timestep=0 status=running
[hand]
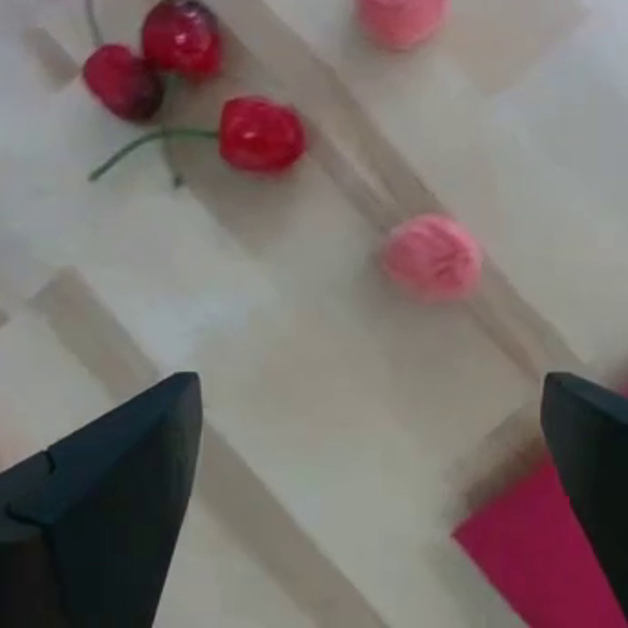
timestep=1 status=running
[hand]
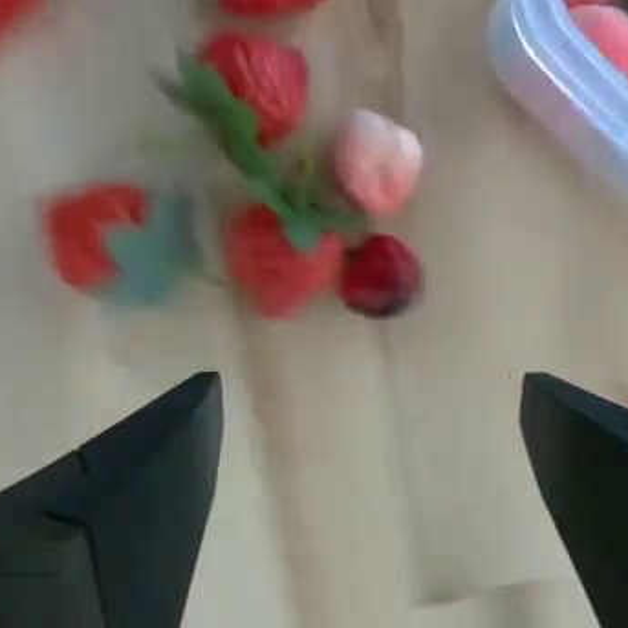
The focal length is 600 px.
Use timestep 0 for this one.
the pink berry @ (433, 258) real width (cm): 2.9
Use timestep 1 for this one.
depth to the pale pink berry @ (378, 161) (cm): 16.4
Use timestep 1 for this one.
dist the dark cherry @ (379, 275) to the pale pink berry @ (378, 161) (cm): 3.2
